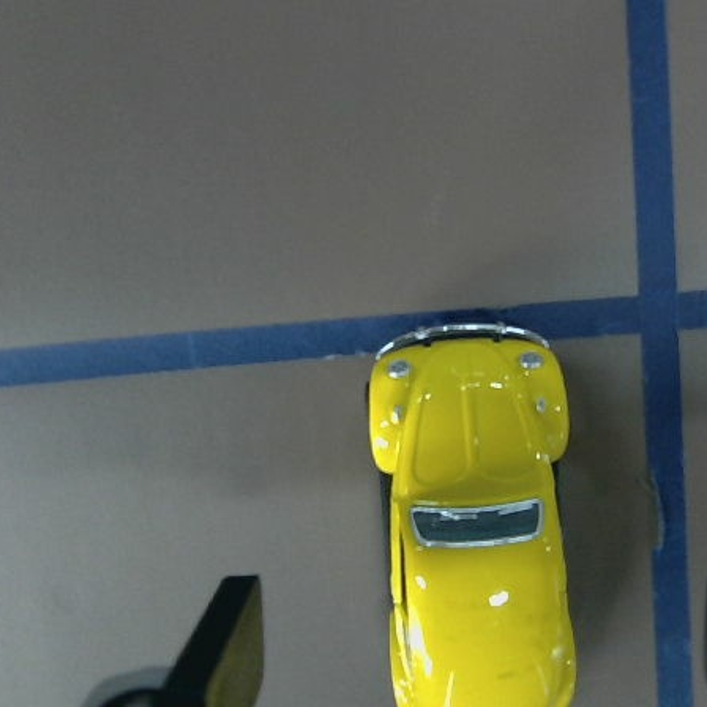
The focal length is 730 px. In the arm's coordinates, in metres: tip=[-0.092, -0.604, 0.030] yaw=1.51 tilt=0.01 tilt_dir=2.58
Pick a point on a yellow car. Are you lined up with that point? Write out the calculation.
Yellow car: at (474, 549)
Where the gripper would land: (478, 590)
Offset right in the picture: about 0.000 m
Offset up in the picture: about 0.008 m
Picture right, in the arm's axes = (cos(yaw), sin(yaw)) = (cos(1.51), sin(1.51)) = (0.061, 0.998)
Picture up, in the arm's axes = (-sin(yaw), cos(yaw)) = (-0.998, 0.061)
Move = offset right * picture right + offset up * picture up = 0.000 * (0.061, 0.998) + 0.008 * (-0.998, 0.061) = (-0.008, 0.000) m
Target = tip + move = (-0.092, -0.604) + (-0.008, 0.000) = (-0.100, -0.604) m
Distance to move = sqrt((-0.008)^2 + 0.000^2) = 0.008 m
Lined up (within 0.02 m)? 0.008 < 0.02, so yes
